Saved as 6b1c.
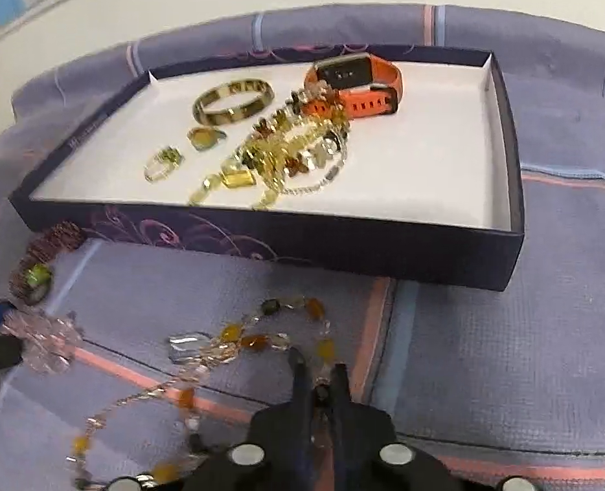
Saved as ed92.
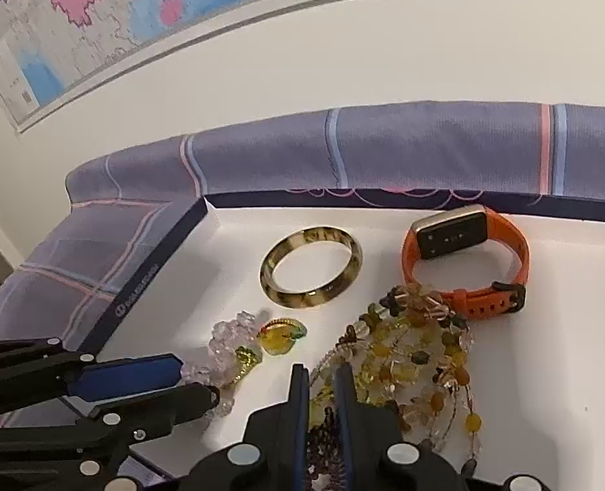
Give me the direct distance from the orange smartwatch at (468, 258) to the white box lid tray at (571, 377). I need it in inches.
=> 3 inches
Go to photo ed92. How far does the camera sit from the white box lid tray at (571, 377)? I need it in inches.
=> 5 inches
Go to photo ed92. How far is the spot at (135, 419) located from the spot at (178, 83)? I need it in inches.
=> 13 inches
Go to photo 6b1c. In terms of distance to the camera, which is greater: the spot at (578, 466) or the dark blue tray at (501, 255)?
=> the dark blue tray at (501, 255)
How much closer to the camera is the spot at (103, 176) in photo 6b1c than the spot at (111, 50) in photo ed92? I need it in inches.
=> 4 inches
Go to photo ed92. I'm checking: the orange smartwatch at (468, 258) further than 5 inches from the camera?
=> yep
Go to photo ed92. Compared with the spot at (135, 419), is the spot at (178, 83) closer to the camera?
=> nope
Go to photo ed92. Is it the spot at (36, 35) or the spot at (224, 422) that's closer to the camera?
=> the spot at (224, 422)
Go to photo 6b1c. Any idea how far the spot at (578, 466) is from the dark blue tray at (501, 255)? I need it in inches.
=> 3 inches
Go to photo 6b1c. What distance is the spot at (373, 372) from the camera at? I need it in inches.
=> 5 inches
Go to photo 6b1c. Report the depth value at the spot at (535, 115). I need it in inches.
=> 9 inches
